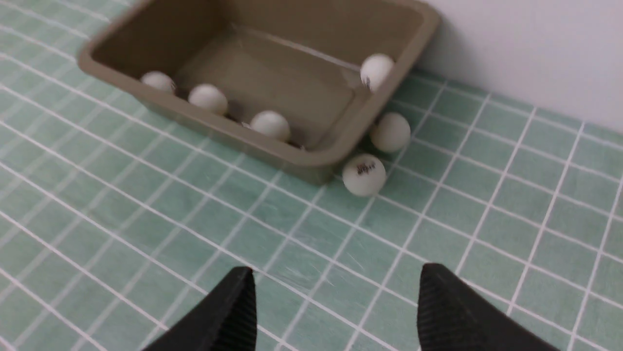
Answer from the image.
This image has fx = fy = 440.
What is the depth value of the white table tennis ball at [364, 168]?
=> The depth is 29.8cm.
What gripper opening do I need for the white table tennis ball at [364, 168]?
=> Best guess: 3.0cm.
